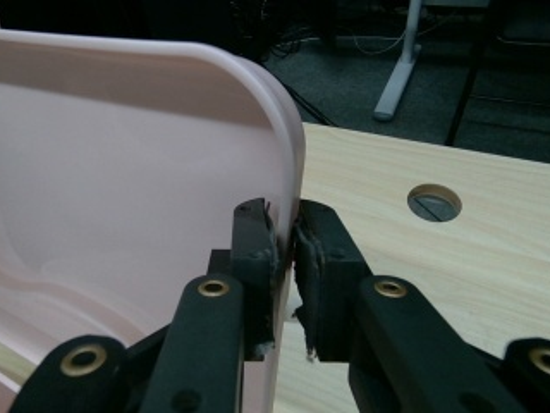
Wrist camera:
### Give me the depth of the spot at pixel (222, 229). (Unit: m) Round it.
0.14

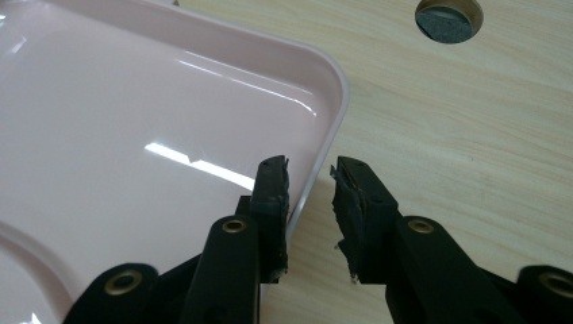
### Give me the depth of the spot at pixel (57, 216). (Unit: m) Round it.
0.24

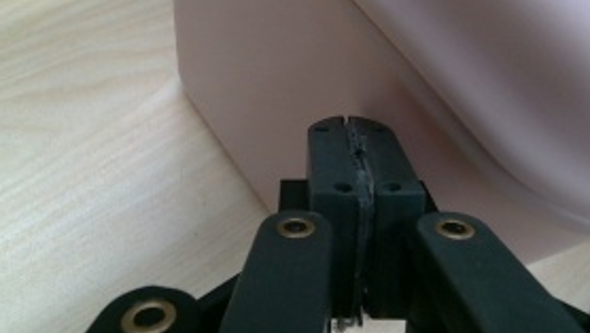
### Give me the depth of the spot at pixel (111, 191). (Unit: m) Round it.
0.19

